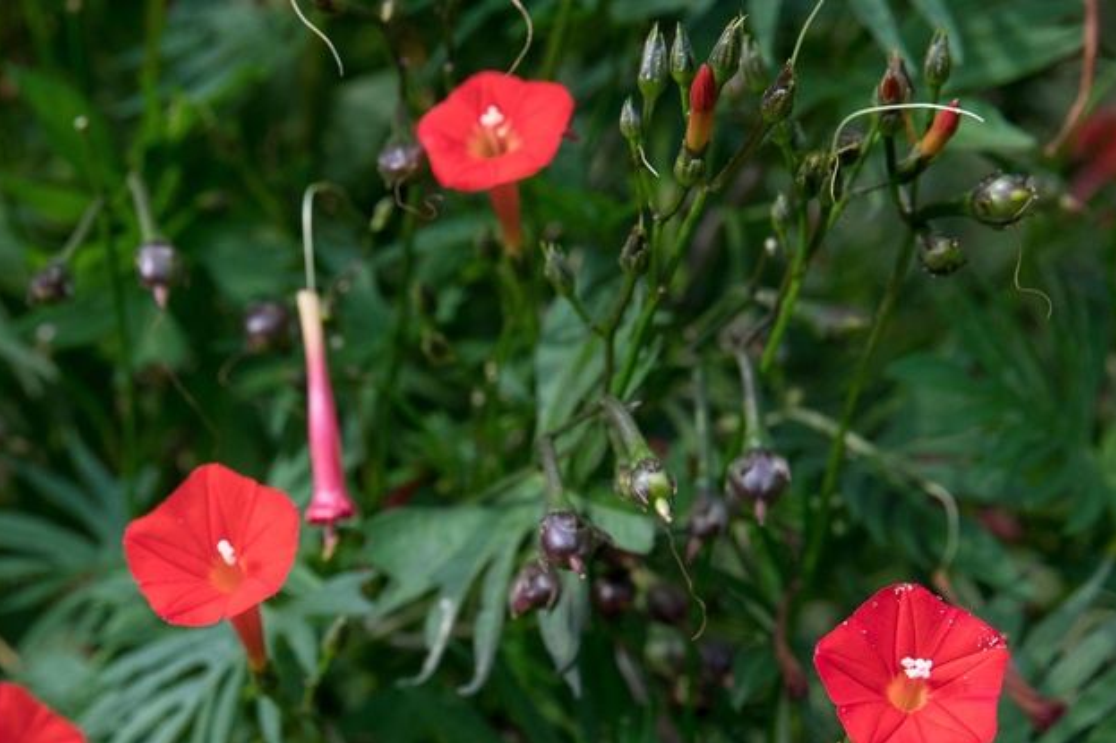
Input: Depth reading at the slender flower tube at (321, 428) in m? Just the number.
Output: 0.353
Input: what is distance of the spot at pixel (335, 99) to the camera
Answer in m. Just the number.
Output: 0.456
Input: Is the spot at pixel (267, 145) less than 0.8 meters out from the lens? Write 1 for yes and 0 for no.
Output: 1
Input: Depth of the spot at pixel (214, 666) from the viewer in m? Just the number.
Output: 0.385
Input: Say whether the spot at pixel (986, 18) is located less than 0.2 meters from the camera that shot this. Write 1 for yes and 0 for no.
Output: 0
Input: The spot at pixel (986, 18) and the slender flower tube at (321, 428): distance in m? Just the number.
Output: 0.135
